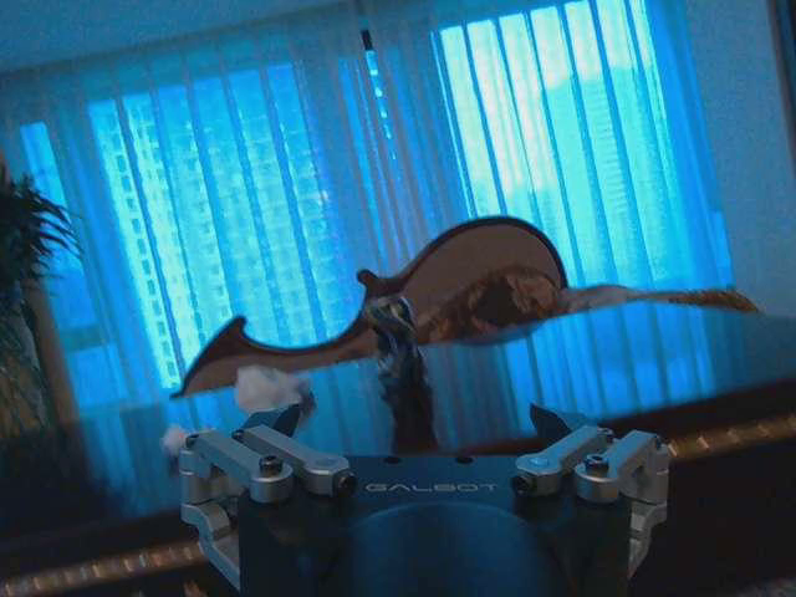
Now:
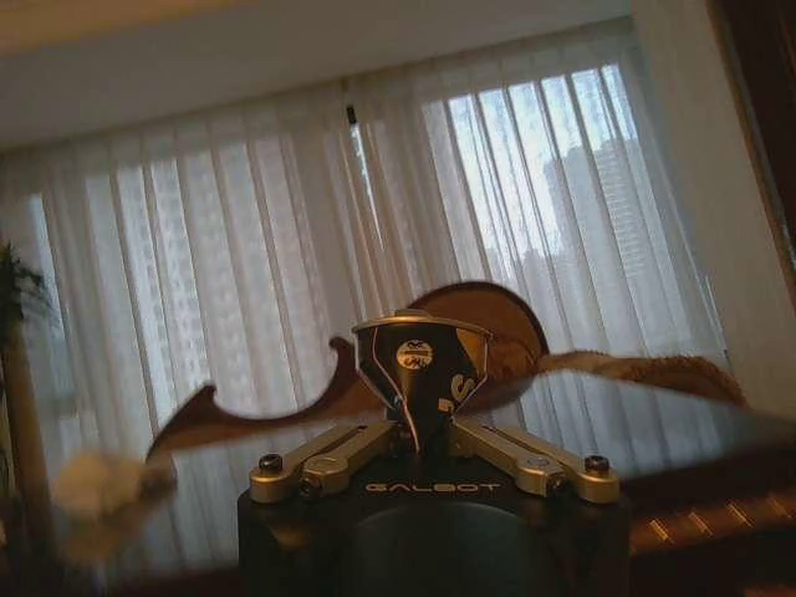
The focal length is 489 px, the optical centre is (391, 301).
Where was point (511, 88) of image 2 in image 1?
[534, 14]
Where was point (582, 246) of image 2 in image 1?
[597, 180]
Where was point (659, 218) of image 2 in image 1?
[674, 152]
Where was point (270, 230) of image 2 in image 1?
[286, 160]
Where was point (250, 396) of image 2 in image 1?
[271, 325]
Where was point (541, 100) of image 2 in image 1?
[564, 27]
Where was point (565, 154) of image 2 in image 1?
[585, 85]
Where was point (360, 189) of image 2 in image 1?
[376, 118]
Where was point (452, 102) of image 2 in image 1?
[471, 28]
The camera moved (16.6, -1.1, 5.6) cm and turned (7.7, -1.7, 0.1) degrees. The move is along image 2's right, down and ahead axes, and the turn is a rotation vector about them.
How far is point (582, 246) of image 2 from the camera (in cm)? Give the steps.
Same point in image 1: (597, 180)
Lens distortion: small
Without the rotation = (597, 180) rotated by (-7.7, 1.7, -0.1) degrees = (609, 246)
Disparity in x = 609 - 582 = 27 px
Pixels from centre = 609 - 391 = 218 px
Depth = (focal length × move right - pixels from centre × move ahead) / disparity = (489 × 16.6 - 218 × 5.6) / 27 = (8117.4 - 1220.8) / 27 = 6896.6 / 27 = 255.4 cm
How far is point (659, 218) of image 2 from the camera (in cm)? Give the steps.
Same point in image 1: (674, 152)
Lens distortion: small
Without the rotation = (674, 152) rotated by (-7.7, 1.7, -0.1) degrees = (684, 219)
Disparity in x = 684 - 659 = 25 px
Pixels from centre = 684 - 391 = 293 px
Depth = (focal length × move right - pixels from centre × move ahead) / disparity = (489 × 16.6 - 293 × 5.6) / 25 = (8117.4 - 1640.8) / 25 = 6476.6 / 25 = 259.1 cm
